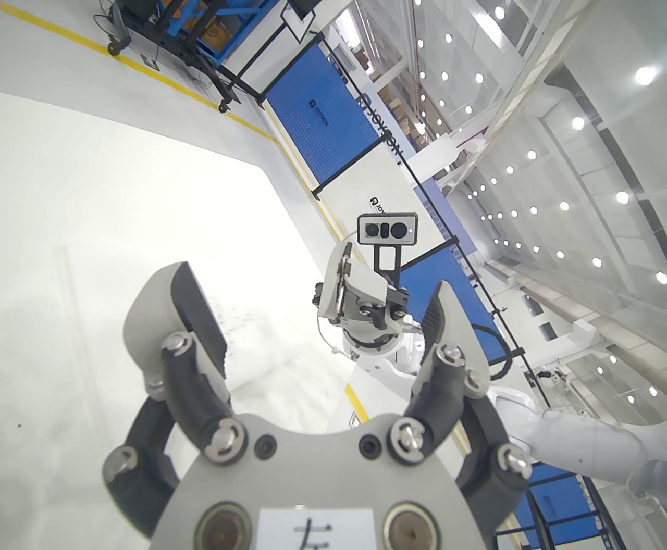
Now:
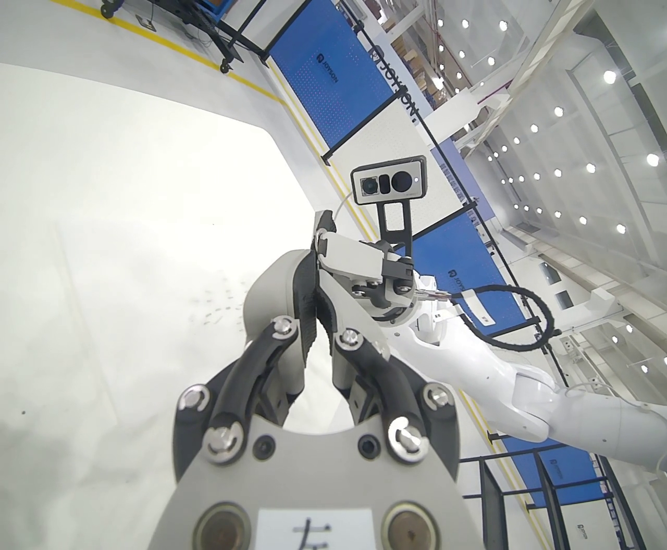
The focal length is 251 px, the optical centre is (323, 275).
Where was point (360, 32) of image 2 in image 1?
[349, 81]
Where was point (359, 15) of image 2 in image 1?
[348, 66]
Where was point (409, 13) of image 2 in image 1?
[394, 66]
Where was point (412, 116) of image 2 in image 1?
[397, 158]
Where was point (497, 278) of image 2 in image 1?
[481, 310]
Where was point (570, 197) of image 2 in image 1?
[547, 232]
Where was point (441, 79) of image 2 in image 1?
[423, 125]
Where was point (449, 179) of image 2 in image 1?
[432, 216]
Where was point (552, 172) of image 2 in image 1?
[528, 209]
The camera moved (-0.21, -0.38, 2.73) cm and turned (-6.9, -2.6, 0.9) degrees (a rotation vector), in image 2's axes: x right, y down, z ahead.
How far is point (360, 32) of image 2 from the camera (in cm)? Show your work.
Same point in image 1: (349, 81)
Lens distortion: too large to triangulate
Estimated depth ≈ 241.6 cm
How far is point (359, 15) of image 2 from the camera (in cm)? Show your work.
Same point in image 1: (348, 66)
Lens distortion: too large to triangulate
Estimated depth ≈ 243.3 cm
